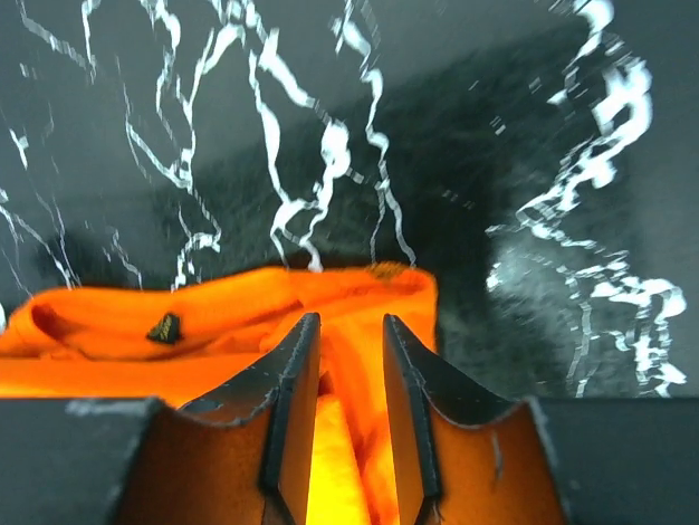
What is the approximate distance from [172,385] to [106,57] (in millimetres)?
147

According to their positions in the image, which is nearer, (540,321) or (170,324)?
(540,321)

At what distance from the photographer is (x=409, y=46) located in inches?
6.50

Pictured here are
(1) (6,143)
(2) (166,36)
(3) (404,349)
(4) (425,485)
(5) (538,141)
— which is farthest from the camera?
(1) (6,143)

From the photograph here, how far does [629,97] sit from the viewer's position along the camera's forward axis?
152 mm

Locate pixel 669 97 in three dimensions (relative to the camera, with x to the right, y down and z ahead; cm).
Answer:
(11.1, -5.7, 14.9)

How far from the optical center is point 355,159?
17.9 centimetres

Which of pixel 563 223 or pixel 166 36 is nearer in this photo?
pixel 563 223

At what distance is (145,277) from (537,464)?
8.46 inches

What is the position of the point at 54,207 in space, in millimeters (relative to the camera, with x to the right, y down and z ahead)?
(-147, -27, 218)

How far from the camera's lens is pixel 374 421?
186mm

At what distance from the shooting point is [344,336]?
0.572 ft

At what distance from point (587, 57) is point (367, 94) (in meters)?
0.08

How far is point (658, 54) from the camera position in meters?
0.15

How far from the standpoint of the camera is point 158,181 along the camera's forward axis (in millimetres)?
202

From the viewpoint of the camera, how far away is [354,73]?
17.2 cm

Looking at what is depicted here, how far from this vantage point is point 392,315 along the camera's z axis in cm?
15.3

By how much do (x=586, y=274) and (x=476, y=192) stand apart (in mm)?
53

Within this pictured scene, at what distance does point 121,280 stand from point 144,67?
10.1cm

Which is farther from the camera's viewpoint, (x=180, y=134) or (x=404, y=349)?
(x=180, y=134)

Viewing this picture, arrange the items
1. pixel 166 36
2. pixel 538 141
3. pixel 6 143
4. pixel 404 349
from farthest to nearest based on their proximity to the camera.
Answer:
pixel 6 143
pixel 166 36
pixel 538 141
pixel 404 349

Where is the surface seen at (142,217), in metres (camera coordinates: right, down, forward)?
(-0.098, -0.021, 0.207)

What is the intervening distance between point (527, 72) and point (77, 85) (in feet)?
0.64
